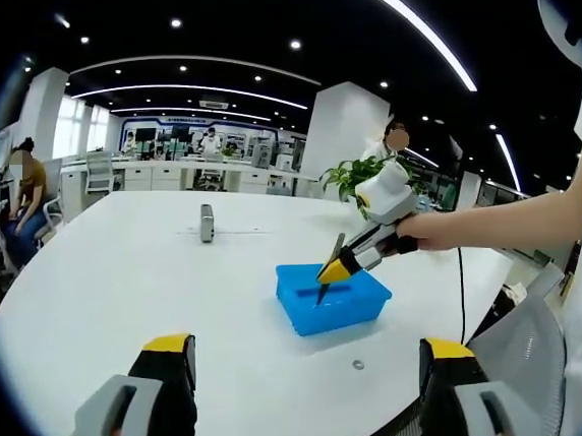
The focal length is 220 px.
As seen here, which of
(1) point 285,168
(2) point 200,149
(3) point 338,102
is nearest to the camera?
(3) point 338,102

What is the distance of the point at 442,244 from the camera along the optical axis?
0.767ft

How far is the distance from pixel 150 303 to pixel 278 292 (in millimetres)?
212

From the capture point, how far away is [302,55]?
2.516 meters

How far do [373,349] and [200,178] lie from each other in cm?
498.1

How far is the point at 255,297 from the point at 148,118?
247.56 inches

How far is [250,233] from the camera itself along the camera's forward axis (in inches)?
24.11

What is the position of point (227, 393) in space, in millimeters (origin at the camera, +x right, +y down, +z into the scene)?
(-72, 178, 159)

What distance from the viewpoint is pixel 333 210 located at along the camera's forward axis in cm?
110.8

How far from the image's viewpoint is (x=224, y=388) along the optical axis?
0.164 m

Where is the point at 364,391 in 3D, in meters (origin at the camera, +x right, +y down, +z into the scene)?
(0.081, 0.200, 0.176)

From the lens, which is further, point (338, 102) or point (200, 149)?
point (200, 149)

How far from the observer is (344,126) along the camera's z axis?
2.814m

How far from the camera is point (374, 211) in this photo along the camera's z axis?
0.910 ft

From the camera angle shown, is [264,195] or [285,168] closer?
[264,195]

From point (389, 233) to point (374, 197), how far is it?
0.051 m

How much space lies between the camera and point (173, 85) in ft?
11.476

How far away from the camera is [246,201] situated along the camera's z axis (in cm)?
98.2

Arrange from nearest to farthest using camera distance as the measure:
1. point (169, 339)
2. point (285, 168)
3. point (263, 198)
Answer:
point (169, 339) < point (263, 198) < point (285, 168)

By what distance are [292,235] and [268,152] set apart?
2.951 m

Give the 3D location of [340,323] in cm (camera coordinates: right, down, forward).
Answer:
(7.0, 15.4, 28.0)

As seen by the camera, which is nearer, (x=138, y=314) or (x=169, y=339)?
(x=169, y=339)

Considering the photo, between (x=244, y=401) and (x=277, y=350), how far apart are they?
0.088 meters
